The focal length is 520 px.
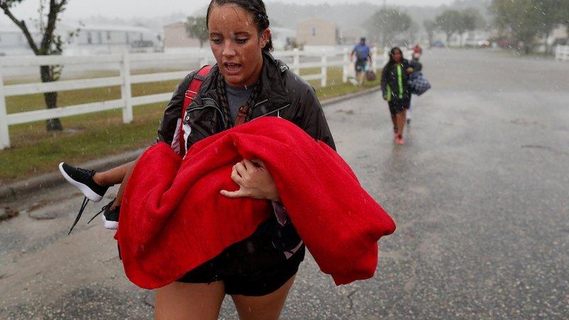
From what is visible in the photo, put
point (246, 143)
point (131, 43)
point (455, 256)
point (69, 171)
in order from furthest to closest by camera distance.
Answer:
point (131, 43), point (455, 256), point (69, 171), point (246, 143)

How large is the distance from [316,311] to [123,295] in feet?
4.48

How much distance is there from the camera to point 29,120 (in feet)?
26.9

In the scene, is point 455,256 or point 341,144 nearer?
point 455,256

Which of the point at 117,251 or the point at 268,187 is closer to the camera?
the point at 268,187

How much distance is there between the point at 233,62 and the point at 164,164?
443 mm

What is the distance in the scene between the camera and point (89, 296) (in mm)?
3713

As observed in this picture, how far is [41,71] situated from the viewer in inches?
380

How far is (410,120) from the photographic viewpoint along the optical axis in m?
11.3

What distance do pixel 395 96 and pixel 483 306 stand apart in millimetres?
6197

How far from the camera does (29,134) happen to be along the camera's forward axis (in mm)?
9240

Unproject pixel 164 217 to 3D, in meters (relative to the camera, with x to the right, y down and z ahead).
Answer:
(-0.38, 0.18, 1.66)

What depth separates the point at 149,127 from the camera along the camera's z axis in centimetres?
972

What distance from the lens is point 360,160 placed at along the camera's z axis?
26.2 ft

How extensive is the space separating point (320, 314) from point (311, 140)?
2.03m

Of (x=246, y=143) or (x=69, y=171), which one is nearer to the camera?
(x=246, y=143)

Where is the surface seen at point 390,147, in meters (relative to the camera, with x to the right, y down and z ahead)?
(1.82, -0.22, 8.92)

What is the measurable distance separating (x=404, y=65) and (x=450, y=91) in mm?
9141

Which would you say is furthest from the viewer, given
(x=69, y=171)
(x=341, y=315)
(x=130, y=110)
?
(x=130, y=110)

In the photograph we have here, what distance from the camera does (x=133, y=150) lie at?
25.4 ft

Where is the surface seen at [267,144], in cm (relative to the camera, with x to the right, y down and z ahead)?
(-5, -5, 165)

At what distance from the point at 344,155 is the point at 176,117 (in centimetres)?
641

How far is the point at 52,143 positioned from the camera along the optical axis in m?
8.19
